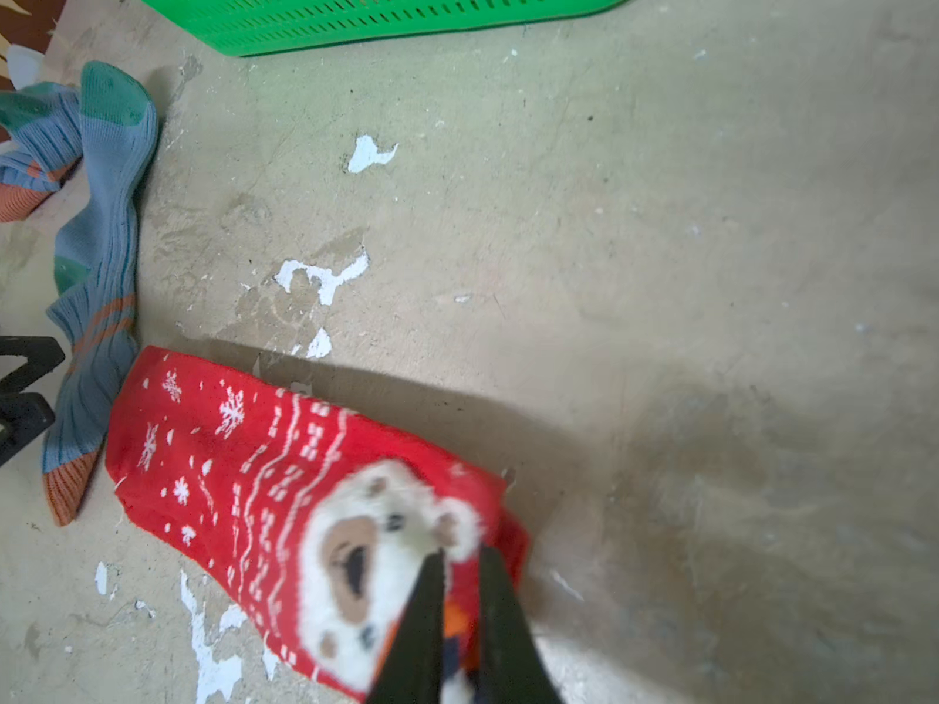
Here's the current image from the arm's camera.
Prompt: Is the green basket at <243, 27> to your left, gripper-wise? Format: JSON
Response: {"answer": true}

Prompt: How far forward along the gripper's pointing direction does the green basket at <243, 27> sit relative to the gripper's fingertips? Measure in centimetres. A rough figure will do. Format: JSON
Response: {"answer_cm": 23}

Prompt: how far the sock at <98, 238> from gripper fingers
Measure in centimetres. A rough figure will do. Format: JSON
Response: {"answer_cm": 37}

